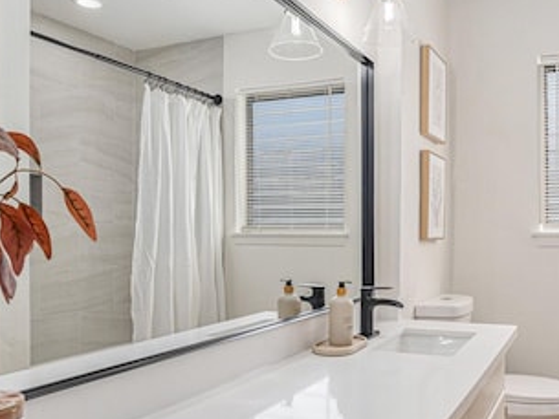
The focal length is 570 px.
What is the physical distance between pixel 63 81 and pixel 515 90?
260 cm

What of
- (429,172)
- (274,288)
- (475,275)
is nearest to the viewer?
(274,288)

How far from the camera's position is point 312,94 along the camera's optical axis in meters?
1.95

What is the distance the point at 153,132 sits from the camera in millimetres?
1307

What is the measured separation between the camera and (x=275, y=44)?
68.3 inches

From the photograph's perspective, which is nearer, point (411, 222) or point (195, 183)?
point (195, 183)

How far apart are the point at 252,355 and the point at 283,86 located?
808 millimetres

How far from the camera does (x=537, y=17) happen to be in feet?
9.86

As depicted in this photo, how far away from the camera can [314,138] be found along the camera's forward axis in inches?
76.5

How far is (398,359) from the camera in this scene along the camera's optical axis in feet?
5.45

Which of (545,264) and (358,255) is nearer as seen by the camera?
(358,255)

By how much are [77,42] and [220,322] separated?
730 mm

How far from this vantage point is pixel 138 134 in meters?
1.26

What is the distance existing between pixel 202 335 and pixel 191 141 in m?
0.47

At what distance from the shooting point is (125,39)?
1.23 meters

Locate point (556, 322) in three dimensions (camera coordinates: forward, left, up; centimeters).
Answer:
(288, -149, -61)

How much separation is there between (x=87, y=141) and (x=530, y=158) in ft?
8.28

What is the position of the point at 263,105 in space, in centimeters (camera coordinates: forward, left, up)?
(170, 4, 30)

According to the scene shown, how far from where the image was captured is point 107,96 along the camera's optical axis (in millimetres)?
1192

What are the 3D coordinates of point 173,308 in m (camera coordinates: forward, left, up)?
(1.35, 0.23, -0.23)

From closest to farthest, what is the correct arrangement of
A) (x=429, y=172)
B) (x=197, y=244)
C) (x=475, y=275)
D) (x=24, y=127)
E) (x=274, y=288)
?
1. (x=24, y=127)
2. (x=197, y=244)
3. (x=274, y=288)
4. (x=429, y=172)
5. (x=475, y=275)

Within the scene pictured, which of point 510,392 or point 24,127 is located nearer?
point 24,127

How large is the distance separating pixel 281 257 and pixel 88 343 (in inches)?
28.7
